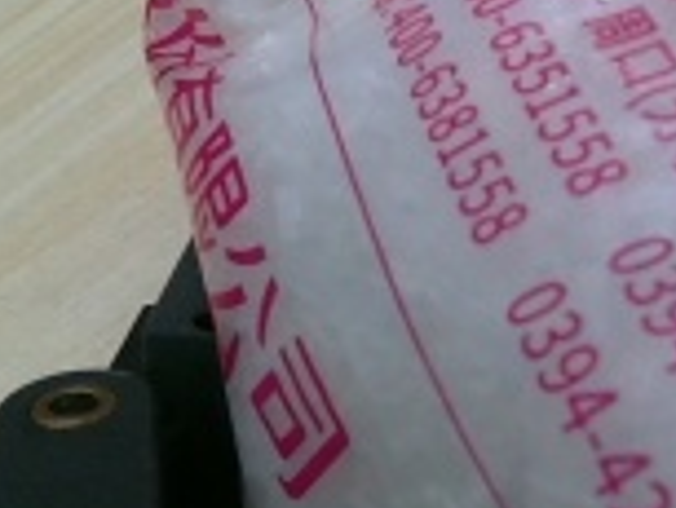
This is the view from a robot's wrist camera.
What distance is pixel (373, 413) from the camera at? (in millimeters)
71 millimeters
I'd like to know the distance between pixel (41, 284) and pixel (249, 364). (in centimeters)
7.4 centimeters
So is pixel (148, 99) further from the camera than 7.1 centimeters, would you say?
Yes
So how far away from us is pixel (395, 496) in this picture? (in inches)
2.7 inches
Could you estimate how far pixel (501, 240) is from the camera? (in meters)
0.070 meters
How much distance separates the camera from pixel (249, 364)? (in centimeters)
8.0 centimeters
